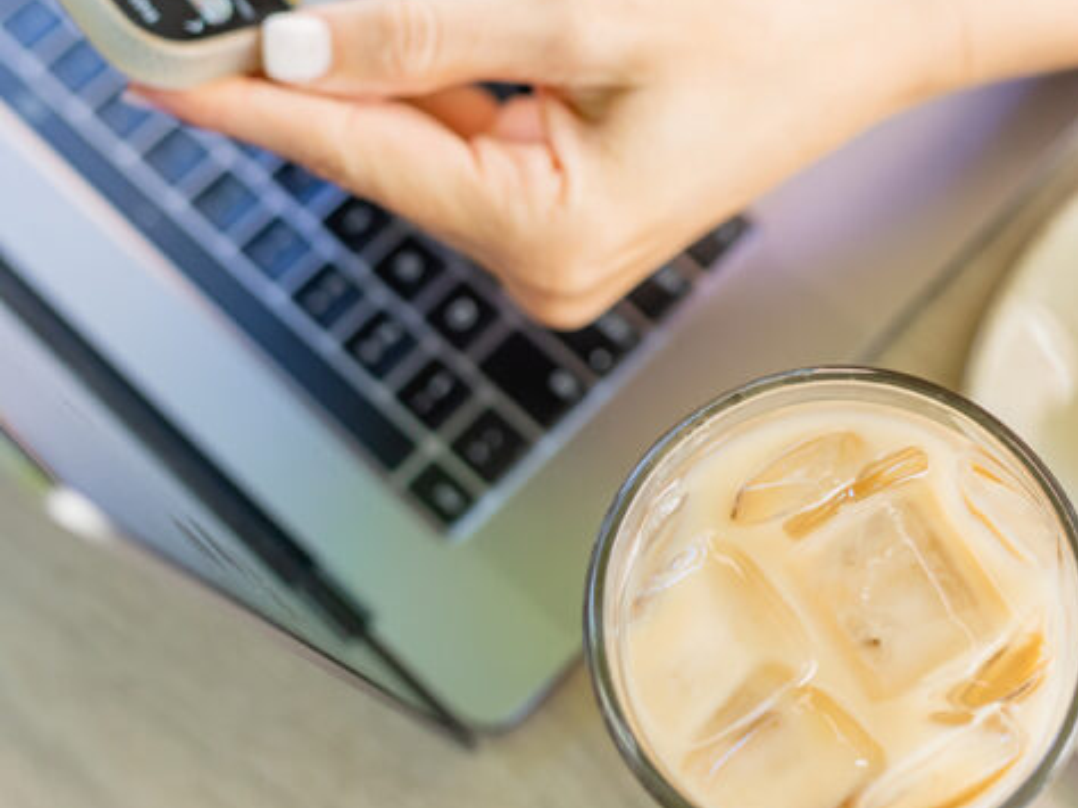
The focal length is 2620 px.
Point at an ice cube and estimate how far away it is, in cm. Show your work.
Location: (706, 636)
Edges: (649, 734), (751, 558)
Size in pixels = sqrt((751 - 649)^2 + (734 - 558)^2) = 203 px
True size ≈ 3.3 cm
Distance = focal length * true size / size in pixels = 2620 * 3.3 / 203 = 42.6 cm
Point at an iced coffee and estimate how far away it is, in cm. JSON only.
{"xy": [842, 624], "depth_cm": 42.7}
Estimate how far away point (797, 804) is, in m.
0.413
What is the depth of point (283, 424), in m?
0.512
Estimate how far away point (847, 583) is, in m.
0.429
